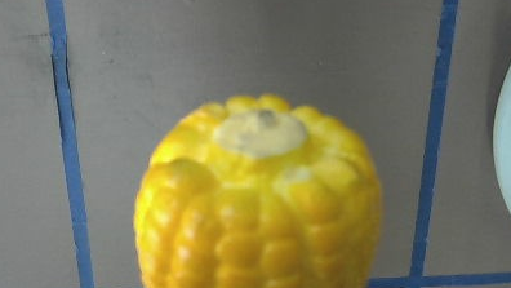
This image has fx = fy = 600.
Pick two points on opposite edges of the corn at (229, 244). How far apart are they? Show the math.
True size ≈ 4.6 cm
Edges: (137, 244), (376, 244)
Apparent size = 376 - 137 = 239 px
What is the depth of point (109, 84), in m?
0.378
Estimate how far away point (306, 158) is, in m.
0.112
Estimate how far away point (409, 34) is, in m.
0.371
